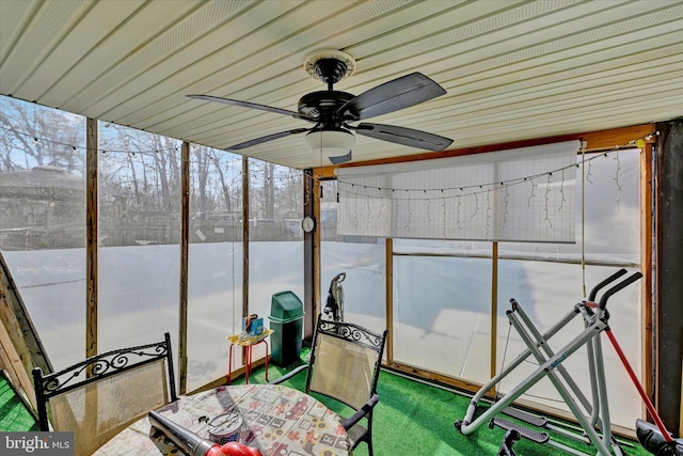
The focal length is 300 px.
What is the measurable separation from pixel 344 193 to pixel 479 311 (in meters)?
2.15

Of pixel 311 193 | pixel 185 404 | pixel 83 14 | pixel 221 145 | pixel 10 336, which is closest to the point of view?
pixel 83 14

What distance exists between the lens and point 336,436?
1.55 meters

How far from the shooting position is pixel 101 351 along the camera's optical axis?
2.44 m

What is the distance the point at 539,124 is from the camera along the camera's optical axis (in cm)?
239

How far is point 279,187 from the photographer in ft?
13.1

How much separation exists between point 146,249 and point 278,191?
5.68 feet

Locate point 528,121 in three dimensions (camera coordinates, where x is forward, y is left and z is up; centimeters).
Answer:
(232, -147, 84)

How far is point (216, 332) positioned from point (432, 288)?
2520 mm

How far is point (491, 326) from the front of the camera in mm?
3168

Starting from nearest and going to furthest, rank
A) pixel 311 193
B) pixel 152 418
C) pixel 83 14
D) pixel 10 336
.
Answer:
pixel 83 14, pixel 152 418, pixel 10 336, pixel 311 193

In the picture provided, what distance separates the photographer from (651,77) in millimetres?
1617

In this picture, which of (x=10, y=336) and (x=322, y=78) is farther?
(x=10, y=336)

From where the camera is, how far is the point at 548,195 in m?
2.72

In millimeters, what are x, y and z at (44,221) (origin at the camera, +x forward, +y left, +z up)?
(2135, 2145, 46)

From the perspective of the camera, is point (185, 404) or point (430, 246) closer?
point (185, 404)

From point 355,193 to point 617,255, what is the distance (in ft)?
8.78

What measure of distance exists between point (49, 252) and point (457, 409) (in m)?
3.76

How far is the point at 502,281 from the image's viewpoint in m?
3.12

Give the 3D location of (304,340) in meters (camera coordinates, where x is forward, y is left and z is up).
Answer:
(4.47, 0.56, -1.69)

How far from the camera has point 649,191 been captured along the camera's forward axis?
8.13 ft

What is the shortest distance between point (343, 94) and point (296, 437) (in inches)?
67.9

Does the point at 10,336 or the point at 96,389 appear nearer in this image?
the point at 96,389
